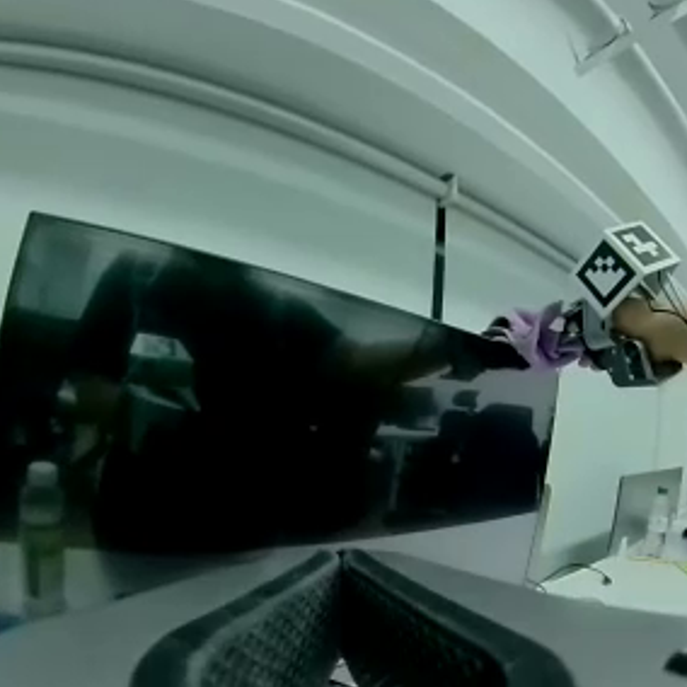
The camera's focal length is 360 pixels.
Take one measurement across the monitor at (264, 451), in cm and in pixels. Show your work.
Real size ≈ 22.8 cm
Edges: (249, 549), (292, 279)
Apparent size = √((292 - 249)² + (549 - 279)²) = 273 px
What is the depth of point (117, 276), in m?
0.24
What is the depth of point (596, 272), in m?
0.33
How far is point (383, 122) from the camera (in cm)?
79.8
